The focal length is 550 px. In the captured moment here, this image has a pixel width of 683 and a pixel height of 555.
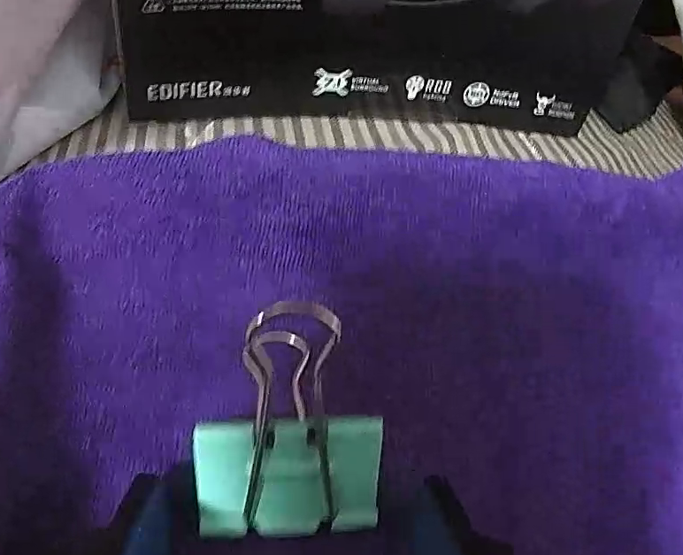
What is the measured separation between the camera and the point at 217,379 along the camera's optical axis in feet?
0.447

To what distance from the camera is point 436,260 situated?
6.45 inches

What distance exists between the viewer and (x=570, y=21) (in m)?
0.196

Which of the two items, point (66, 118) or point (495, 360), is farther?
point (66, 118)

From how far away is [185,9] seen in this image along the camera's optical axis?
0.557 feet

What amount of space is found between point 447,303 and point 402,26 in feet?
0.357

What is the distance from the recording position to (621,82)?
0.271m

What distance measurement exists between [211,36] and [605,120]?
0.218 metres

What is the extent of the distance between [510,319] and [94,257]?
0.404 feet

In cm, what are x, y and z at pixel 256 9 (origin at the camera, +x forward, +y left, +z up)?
(17.6, 2.8, 9.7)

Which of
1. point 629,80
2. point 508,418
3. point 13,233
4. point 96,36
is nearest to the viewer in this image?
point 13,233

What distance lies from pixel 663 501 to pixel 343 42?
192 millimetres

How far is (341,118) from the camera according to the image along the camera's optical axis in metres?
0.223

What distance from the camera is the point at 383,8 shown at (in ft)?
0.607

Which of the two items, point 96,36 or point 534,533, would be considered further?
point 96,36

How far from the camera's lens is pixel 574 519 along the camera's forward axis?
0.128 meters

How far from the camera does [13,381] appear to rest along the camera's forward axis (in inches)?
4.10

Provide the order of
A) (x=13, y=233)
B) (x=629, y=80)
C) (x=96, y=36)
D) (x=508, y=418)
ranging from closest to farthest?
(x=13, y=233) < (x=508, y=418) < (x=96, y=36) < (x=629, y=80)

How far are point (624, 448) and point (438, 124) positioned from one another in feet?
0.504

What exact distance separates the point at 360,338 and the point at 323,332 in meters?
0.010

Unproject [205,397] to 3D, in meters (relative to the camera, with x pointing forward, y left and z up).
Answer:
(0.133, 0.034, -0.030)

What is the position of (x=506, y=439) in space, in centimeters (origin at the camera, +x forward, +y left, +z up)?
(14.0, -4.6, -4.3)

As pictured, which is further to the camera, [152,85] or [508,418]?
[152,85]
